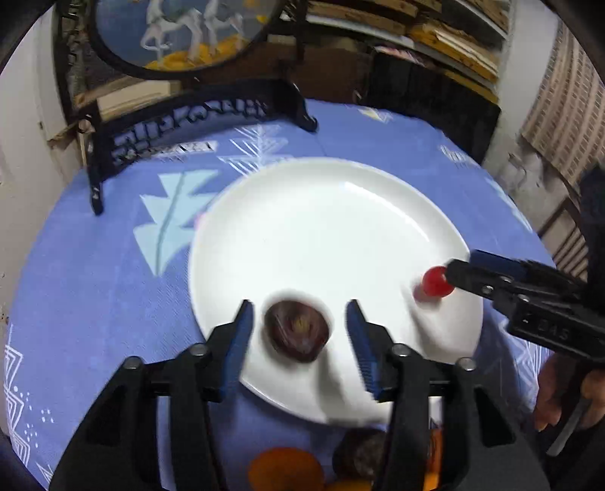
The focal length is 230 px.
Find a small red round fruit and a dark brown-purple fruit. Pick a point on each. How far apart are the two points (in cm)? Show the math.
Small red round fruit: at (436, 281), depth ≈ 17.2 cm
Dark brown-purple fruit: at (297, 331), depth ≈ 13.6 cm
Offset in the image plane ≈ 12.0 cm
Depth offset = 17.2 - 13.6 = 3.6 cm
Distance = √(offset in the image plane² + depth offset²) = √(12.0² + 3.6²) = 12.5 cm
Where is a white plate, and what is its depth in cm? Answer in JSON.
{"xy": [310, 226], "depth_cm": 22.7}
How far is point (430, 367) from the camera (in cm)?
6.7
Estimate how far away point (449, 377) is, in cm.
6.1
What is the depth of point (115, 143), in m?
0.236
